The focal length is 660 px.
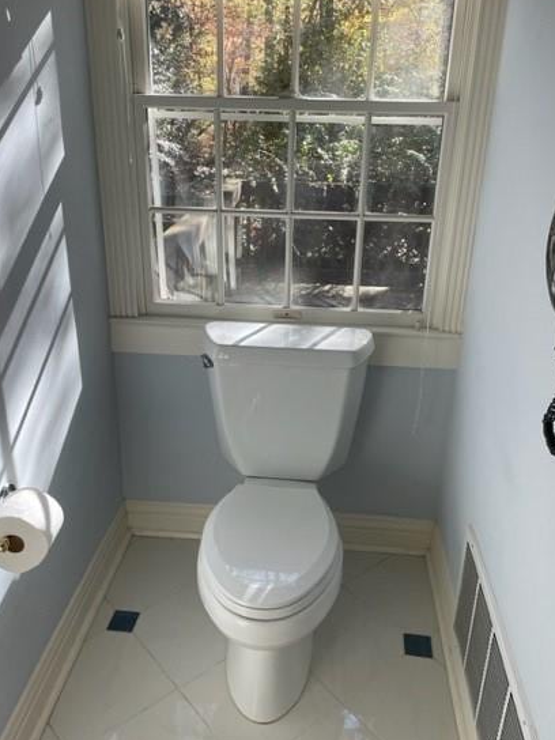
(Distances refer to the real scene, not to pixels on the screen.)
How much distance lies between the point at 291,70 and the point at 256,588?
1330 millimetres

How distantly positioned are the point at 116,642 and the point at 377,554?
0.90m

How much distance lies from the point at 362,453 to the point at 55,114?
1332 millimetres

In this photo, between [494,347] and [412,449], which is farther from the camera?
[412,449]

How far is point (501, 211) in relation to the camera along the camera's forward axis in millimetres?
1572

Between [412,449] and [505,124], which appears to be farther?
[412,449]

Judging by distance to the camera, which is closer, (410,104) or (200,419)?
(410,104)

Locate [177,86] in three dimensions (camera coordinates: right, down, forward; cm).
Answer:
(-28, -79, 182)

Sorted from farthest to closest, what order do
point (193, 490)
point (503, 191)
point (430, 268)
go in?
point (193, 490) > point (430, 268) > point (503, 191)

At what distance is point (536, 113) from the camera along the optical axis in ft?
4.37

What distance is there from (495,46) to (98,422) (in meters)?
1.50

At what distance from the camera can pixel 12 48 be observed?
52.5 inches

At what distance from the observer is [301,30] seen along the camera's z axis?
1.72m

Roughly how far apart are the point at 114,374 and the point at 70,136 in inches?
29.8

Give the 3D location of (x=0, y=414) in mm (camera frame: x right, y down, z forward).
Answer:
(-577, 92, 1384)

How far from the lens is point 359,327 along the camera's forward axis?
6.56 feet

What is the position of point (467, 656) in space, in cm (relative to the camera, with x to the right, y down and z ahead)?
(48, 73, 170)

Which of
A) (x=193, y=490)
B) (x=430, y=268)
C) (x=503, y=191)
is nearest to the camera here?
(x=503, y=191)

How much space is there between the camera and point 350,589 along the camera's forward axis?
6.99 feet

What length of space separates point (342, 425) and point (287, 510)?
0.28 meters

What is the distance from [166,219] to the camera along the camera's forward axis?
1.96 metres

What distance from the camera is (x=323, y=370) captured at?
1780mm

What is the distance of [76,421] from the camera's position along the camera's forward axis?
1.83m
